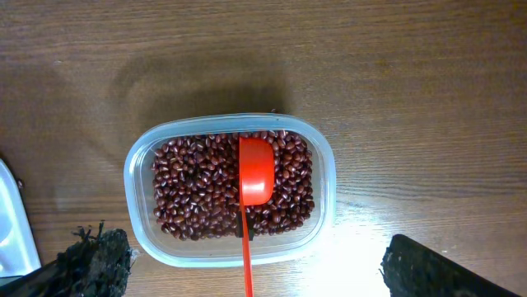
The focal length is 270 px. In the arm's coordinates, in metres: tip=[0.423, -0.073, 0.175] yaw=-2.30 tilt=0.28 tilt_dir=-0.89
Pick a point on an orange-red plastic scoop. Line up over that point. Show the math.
Orange-red plastic scoop: at (257, 157)
Spot straight below the gripper: (255, 170)
Gap right in the picture ≈ 0.002 m
Gap up in the picture ≈ 0.008 m
Picture right, in the arm's axes = (cos(yaw), sin(yaw)) = (cos(-2.30), sin(-2.30)) = (-0.666, -0.746)
Picture up, in the arm's axes = (-sin(yaw), cos(yaw)) = (0.746, -0.666)
Move = gap right · picture right + gap up · picture up = 0.002 · (-0.666, -0.746) + 0.008 · (0.746, -0.666) = (0.005, -0.007) m
Goal = tip + move = (0.423, -0.073) + (0.005, -0.007) = (0.428, -0.080) m
Length of the move = √(0.005² + (-0.007)²) = 0.009 m
Lined up already (within 0.02 m)? 0.009 < 0.02, so yes
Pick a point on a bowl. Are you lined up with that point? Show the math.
Bowl: at (215, 252)
Spot straight below the gripper: (255, 170)
Gap right in the picture ≈ -0.034 m
Gap up in the picture ≈ -0.075 m
Picture right, in the arm's axes = (cos(yaw), sin(yaw)) = (cos(-2.30), sin(-2.30)) = (-0.666, -0.746)
Picture up, in the arm's axes = (-sin(yaw), cos(yaw)) = (0.746, -0.666)
Move = gap right · picture right + gap up · picture up = -0.034 · (-0.666, -0.746) + (-0.075) · (0.746, -0.666) = (-0.033, 0.075) m
Goal = tip + move = (0.423, -0.073) + (-0.033, 0.075) = (0.390, 0.002) m
Length of the move = √((-0.033)² + 0.075²) = 0.082 m
Lined up (within 0.02 m)? 0.082 ≥ 0.02, so no
